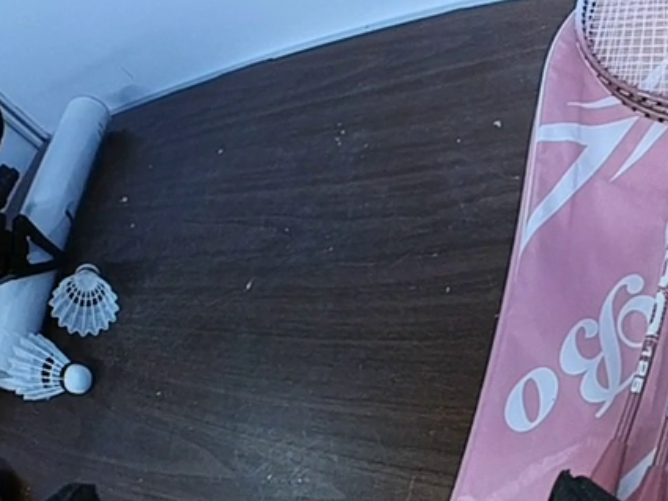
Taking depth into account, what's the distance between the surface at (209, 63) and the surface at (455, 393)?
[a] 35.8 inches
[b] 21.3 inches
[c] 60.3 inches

b

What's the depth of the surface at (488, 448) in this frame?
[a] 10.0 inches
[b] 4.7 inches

a

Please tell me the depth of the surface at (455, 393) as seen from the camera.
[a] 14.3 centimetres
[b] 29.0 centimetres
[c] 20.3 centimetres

b

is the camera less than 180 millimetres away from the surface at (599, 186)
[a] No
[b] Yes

a

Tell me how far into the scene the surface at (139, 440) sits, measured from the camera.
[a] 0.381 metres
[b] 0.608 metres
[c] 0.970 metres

a

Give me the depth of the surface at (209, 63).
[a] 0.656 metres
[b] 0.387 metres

a

